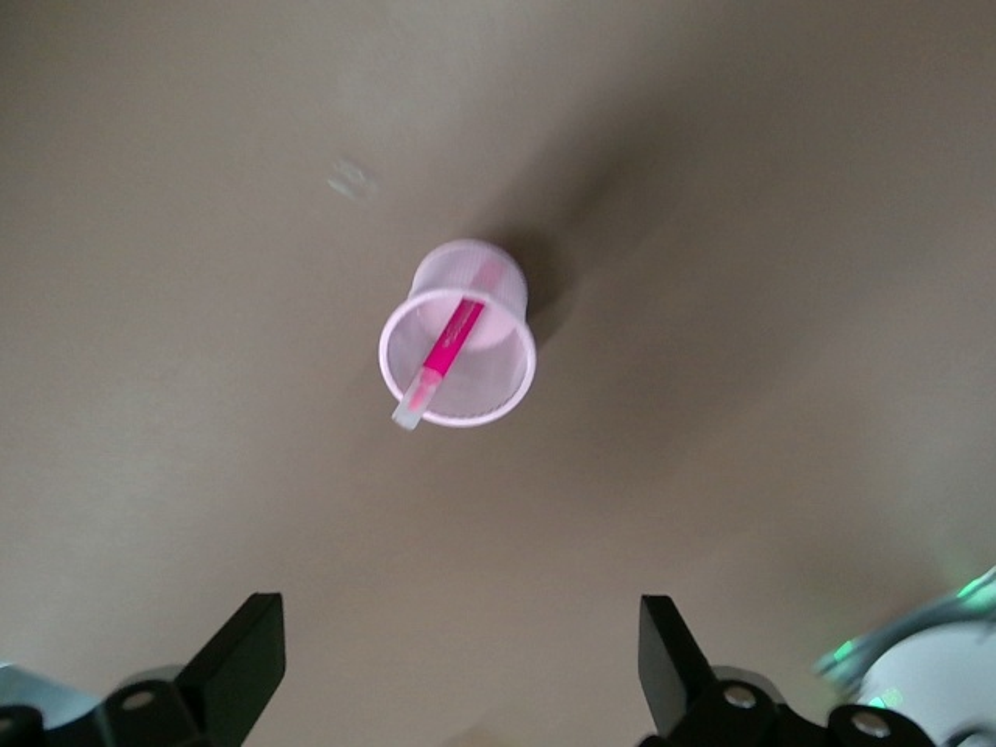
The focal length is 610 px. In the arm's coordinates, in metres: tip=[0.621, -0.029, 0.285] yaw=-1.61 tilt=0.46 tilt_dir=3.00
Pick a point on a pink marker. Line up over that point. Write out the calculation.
Pink marker: at (447, 346)
Going straight down, the gripper lands at: (499, 301)
Offset right in the image ≈ -0.032 m
Offset up in the image ≈ -0.030 m
Image right, in the arm's axes = (cos(yaw), sin(yaw)) = (cos(-1.61), sin(-1.61)) = (-0.039, -0.999)
Image up, in the arm's axes = (-sin(yaw), cos(yaw)) = (0.999, -0.039)
Move = offset right * image right + offset up * image up = -0.032 * (-0.039, -0.999) + (-0.030) * (0.999, -0.039) = (-0.029, 0.033) m
Target = tip + move = (0.621, -0.029) + (-0.029, 0.033) = (0.592, 0.004) m
Length of the move = sqrt((-0.029)^2 + 0.033^2) = 0.044 m
Lined up already (within 0.02 m)? 0.044 >= 0.02, so no
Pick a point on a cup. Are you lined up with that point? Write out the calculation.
Cup: at (494, 391)
Going straight down, the gripper lands at: (499, 301)
Offset right in the image ≈ -0.006 m
Offset up in the image ≈ -0.075 m
Image right, in the arm's axes = (cos(yaw), sin(yaw)) = (cos(-1.61), sin(-1.61)) = (-0.039, -0.999)
Image up, in the arm's axes = (-sin(yaw), cos(yaw)) = (0.999, -0.039)
Move = offset right * image right + offset up * image up = -0.006 * (-0.039, -0.999) + (-0.075) * (0.999, -0.039) = (-0.075, 0.009) m
Target = tip + move = (0.621, -0.029) + (-0.075, 0.009) = (0.546, -0.020) m
Length of the move = sqrt((-0.075)^2 + 0.009^2) = 0.076 m
Lined up (within 0.02 m)? 0.076 >= 0.02, so no
